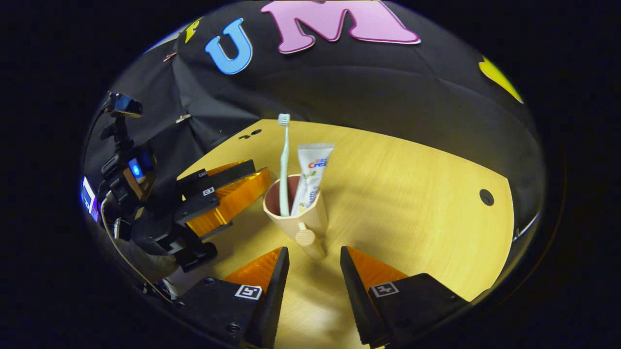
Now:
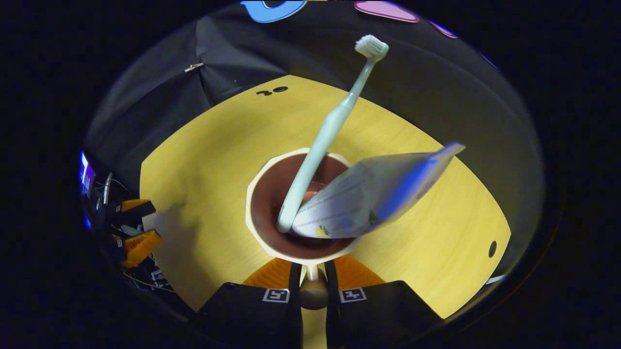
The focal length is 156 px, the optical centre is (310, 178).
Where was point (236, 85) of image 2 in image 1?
[222, 135]
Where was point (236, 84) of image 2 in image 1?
[221, 134]
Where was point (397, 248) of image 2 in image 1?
[353, 213]
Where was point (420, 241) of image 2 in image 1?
[376, 204]
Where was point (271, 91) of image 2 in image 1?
[250, 134]
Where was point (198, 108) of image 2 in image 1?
[192, 158]
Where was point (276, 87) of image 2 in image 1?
[253, 130]
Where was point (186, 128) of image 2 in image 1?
[187, 171]
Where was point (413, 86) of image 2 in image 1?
[341, 99]
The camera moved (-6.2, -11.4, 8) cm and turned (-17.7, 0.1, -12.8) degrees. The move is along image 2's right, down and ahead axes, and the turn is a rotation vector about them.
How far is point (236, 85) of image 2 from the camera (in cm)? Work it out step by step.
In image 1: (222, 135)
Lens distortion: too large to triangulate
Depth by eye ≈ 65.4 cm
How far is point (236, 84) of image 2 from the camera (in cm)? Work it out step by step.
In image 1: (221, 134)
Lens distortion: too large to triangulate
Depth by eye ≈ 64.9 cm
